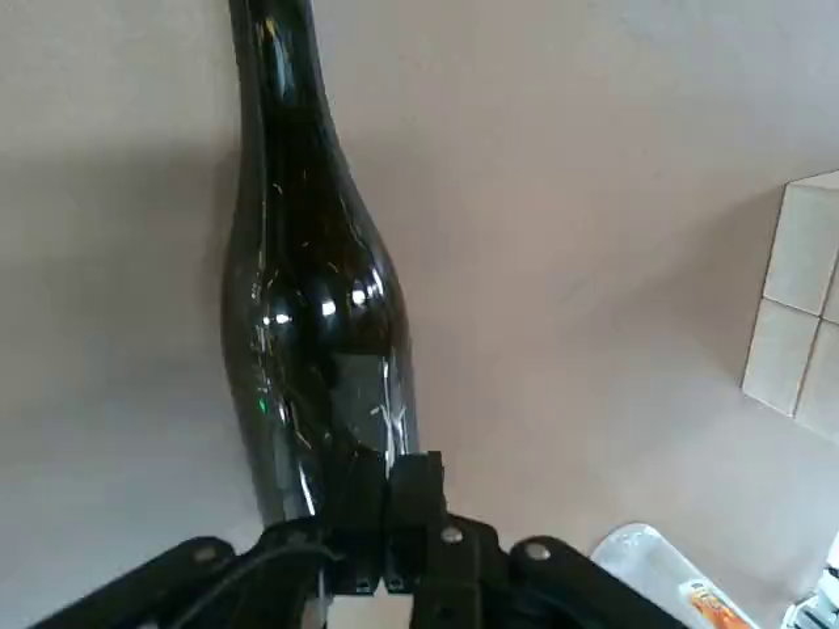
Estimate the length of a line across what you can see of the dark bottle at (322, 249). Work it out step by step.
Physical size ≈ 6.6 cm
Opposite edges: (225, 266), (380, 240)
Size in pixels = √((380 − 225)² + (266 − 240)²) = 157 px
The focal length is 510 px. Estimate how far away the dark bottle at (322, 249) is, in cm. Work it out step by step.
Depth = focal length × physical size / size in pixels = 510 × 6.6 / 157 = 21.4 cm
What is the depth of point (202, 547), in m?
0.091
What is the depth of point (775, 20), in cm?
32.9
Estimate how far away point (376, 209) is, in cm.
26.9
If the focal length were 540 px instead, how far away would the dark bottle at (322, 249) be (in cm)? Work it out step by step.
Depth = focal length × physical size / size in pixels = 540 × 6.6 / 157 = 22.7 cm
